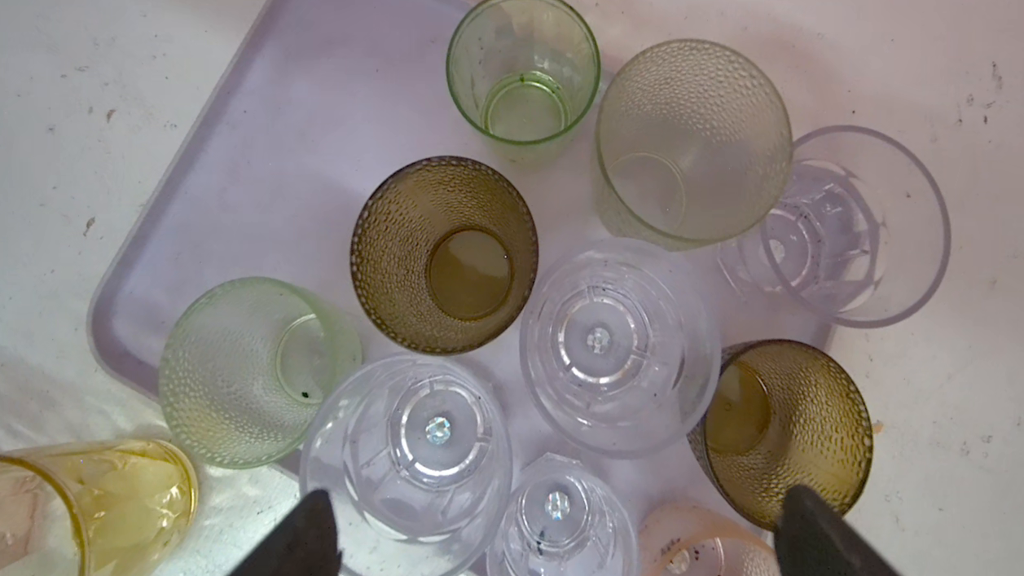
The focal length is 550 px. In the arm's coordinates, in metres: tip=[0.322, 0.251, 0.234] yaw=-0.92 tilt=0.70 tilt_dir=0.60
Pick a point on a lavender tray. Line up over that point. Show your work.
Lavender tray: at (274, 125)
Going straight down, the gripper lands at: (541, 400)
Gap right in the picture ≈ -0.165 m
Gap up in the picture ≈ 0.148 m
Picture right, in the arm's axes = (cos(yaw), sin(yaw)) = (cos(-0.92), sin(-0.92)) = (0.606, -0.796)
Picture up, in the arm's axes = (-sin(yaw), cos(yaw)) = (0.796, 0.606)
Move = gap right × picture right + gap up × picture up = -0.165 × (0.606, -0.796) + 0.148 × (0.796, 0.606) = (0.018, 0.221) m
Target = tip + move = (0.322, 0.251) + (0.018, 0.221) = (0.340, 0.472) m
Distance to move = √(0.018² + 0.221²) = 0.222 m
Already lined up (within 0.02 m)? 0.222 ≥ 0.02, so no
